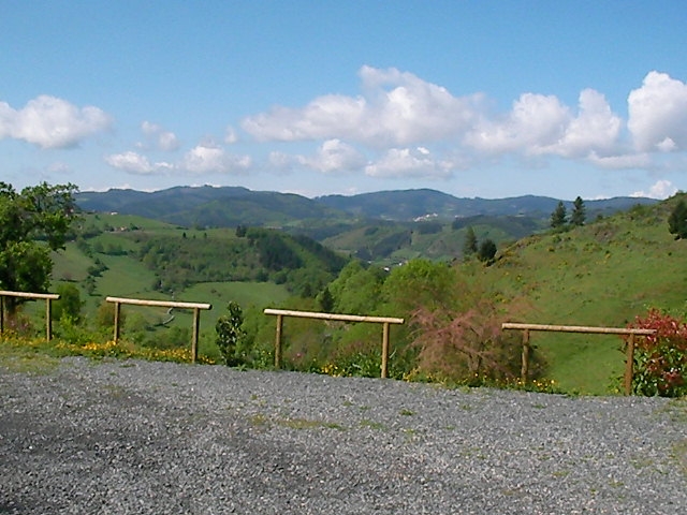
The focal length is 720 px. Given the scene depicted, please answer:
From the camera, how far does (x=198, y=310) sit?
12.6 metres

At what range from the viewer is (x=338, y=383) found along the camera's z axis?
10.8 metres

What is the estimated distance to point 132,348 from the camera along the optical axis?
13.1 meters

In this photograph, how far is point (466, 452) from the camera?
742 cm

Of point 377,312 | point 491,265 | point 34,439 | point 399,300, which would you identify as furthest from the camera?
point 491,265

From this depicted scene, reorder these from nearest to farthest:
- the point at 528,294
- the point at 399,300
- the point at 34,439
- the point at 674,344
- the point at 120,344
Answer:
the point at 34,439 < the point at 674,344 < the point at 120,344 < the point at 399,300 < the point at 528,294

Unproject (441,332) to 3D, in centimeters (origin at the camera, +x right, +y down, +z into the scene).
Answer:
(166, 126, 1212)

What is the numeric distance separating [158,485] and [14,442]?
207 cm

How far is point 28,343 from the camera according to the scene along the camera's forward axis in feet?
43.5

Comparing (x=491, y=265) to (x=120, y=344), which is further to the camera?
(x=491, y=265)

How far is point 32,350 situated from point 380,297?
2833 cm

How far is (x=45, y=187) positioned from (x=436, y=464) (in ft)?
66.8

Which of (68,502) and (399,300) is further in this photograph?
(399,300)

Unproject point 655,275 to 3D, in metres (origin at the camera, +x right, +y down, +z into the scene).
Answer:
(18.29, 1.04, 42.06)

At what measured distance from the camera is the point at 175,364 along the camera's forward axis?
12133 millimetres

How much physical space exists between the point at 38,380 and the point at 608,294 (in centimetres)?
3646

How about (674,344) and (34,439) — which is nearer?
(34,439)

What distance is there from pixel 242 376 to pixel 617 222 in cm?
5424

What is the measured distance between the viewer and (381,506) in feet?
19.0

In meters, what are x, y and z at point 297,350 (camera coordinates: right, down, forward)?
(-0.80, 1.63, 12.61)

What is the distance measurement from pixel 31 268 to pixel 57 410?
15108mm

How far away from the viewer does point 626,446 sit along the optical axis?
7.83 meters

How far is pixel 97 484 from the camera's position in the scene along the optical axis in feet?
20.0
